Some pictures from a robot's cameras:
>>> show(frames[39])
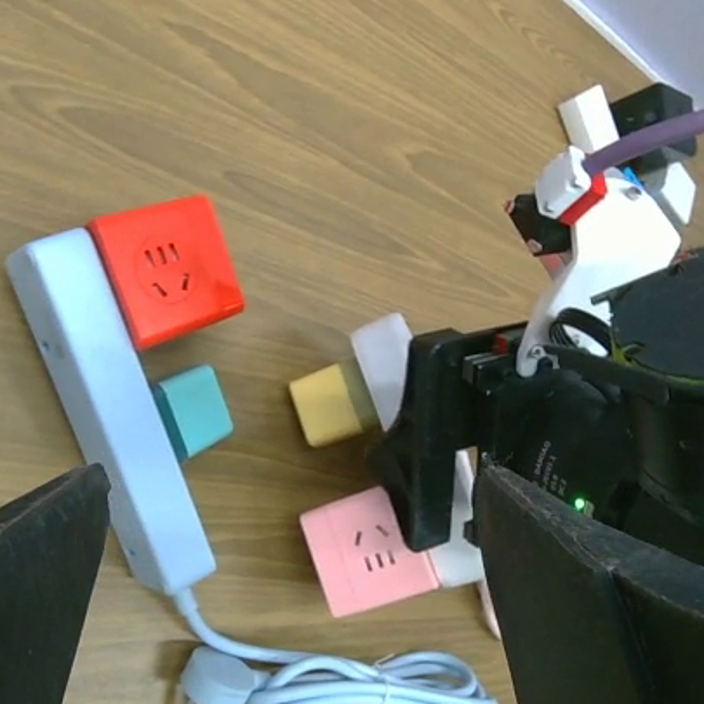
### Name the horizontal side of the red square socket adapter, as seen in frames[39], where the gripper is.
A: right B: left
A

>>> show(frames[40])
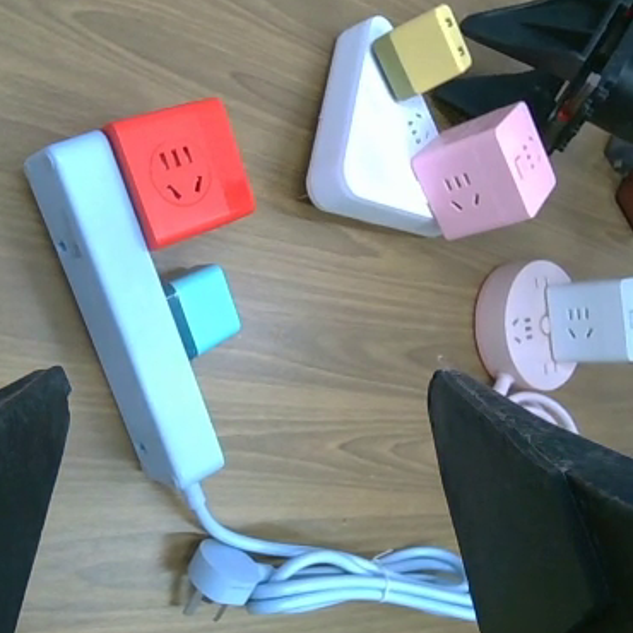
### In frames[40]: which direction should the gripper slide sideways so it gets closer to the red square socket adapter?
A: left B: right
A

